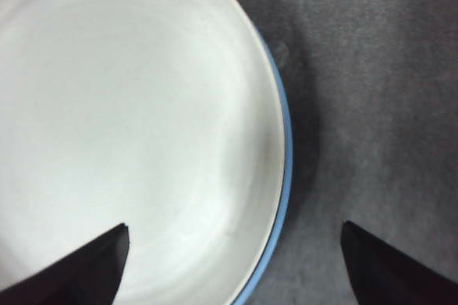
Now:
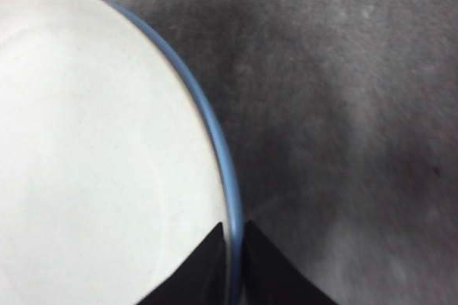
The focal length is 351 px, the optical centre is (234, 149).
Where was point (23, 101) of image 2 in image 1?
out of view
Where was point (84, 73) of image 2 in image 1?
out of view
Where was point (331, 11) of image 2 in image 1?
out of view
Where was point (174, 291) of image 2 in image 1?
on the gripper
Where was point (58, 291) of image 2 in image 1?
out of view
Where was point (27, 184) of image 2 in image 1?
out of view
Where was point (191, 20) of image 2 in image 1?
out of view
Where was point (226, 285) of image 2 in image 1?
on the gripper
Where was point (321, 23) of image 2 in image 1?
out of view
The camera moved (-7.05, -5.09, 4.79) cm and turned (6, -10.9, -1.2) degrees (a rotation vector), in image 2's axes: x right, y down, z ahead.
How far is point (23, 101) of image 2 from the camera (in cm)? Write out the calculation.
Same point in image 1: out of view, so can't triangulate
Depth ≈ 17.8 cm
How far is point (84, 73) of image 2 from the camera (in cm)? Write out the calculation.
Same point in image 1: out of view, so can't triangulate
Depth ≈ 16.4 cm
